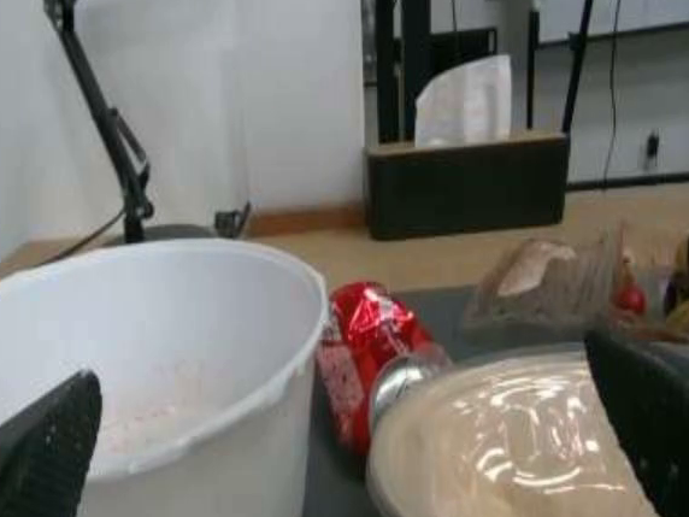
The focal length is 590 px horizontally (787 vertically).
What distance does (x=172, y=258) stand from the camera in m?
0.396

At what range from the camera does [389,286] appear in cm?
59.0

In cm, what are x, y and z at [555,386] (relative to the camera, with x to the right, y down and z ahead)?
(9.7, 4.5, 28.2)

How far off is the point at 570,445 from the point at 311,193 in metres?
0.529

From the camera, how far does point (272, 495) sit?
25.4 centimetres

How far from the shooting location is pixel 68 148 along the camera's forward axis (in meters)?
0.787

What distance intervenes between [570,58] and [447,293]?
244.4 centimetres

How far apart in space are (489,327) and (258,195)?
37.6cm

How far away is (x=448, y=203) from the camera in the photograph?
706mm

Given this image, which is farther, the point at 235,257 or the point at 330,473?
the point at 235,257

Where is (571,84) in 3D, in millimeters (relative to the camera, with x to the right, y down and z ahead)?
(563, -321, 1572)

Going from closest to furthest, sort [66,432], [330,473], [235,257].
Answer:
[66,432] → [330,473] → [235,257]

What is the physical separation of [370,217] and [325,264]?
0.082 m

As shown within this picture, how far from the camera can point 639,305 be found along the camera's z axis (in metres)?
0.475

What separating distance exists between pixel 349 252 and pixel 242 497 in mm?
461

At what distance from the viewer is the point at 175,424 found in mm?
389

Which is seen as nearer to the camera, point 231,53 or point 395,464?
point 395,464

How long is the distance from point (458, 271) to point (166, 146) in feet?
1.352

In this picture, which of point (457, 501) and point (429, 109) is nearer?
point (457, 501)

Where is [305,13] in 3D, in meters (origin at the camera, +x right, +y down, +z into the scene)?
(-0.047, -0.212, 0.710)

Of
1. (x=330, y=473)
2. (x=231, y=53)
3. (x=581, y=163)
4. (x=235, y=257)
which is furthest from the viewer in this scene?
(x=581, y=163)

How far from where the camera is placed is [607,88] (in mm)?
2808

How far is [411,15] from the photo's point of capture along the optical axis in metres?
0.902
